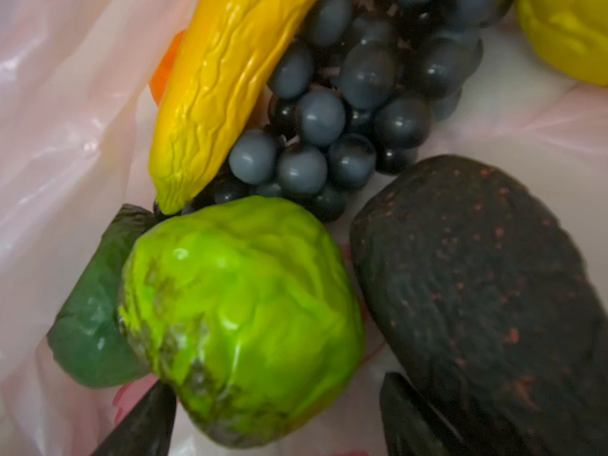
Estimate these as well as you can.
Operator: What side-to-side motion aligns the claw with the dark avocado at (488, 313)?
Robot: Right by 46 mm.
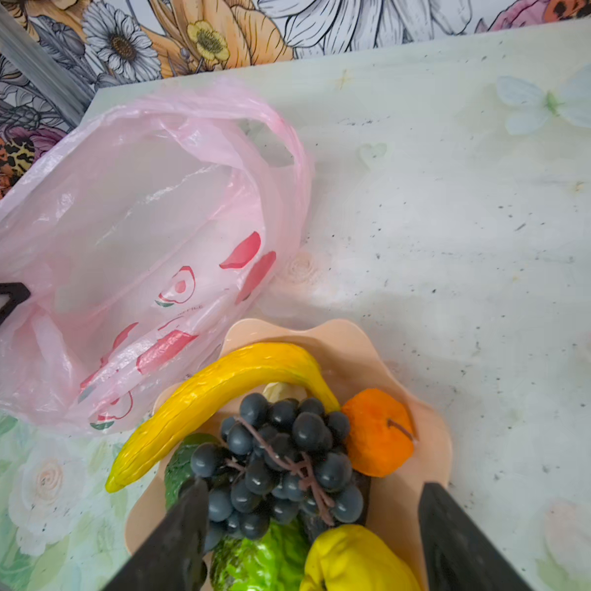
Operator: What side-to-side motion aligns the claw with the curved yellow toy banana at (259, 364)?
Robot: Left by 46 mm.
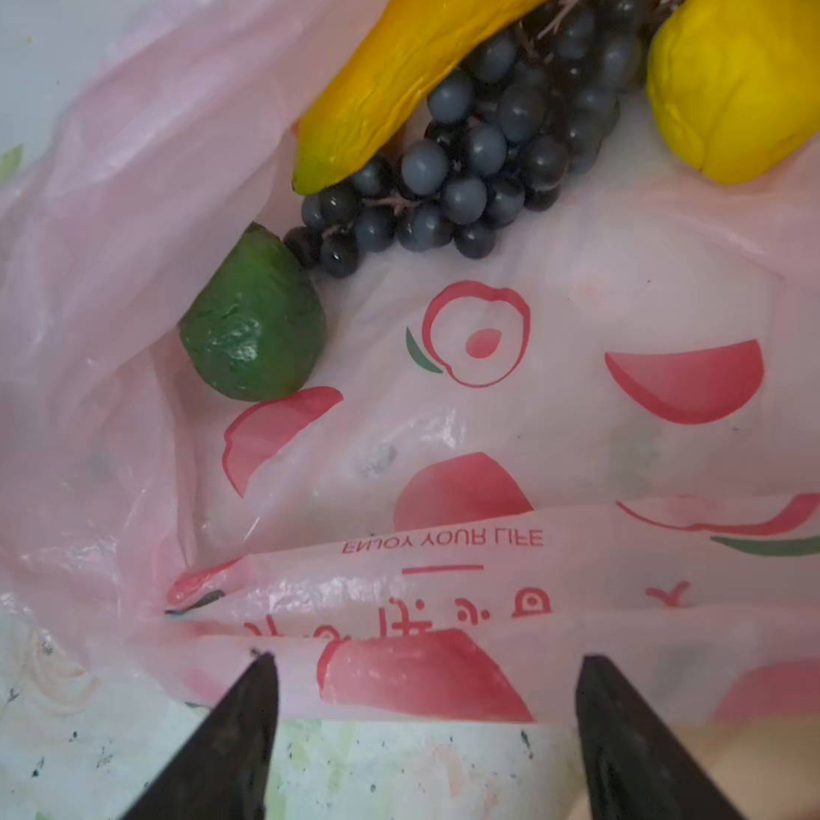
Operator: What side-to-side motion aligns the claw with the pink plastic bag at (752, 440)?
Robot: Right by 126 mm.
